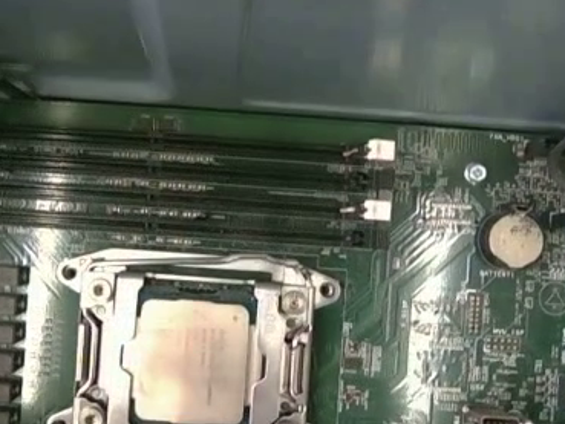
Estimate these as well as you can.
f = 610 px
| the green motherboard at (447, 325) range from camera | 22.9 centimeters |
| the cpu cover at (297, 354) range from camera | 21.4 centimeters |
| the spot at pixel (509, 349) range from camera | 23.1 centimeters |
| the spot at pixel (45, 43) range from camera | 17.1 centimeters |
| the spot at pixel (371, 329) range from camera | 22.5 centimeters |
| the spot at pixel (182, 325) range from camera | 20.9 centimeters |
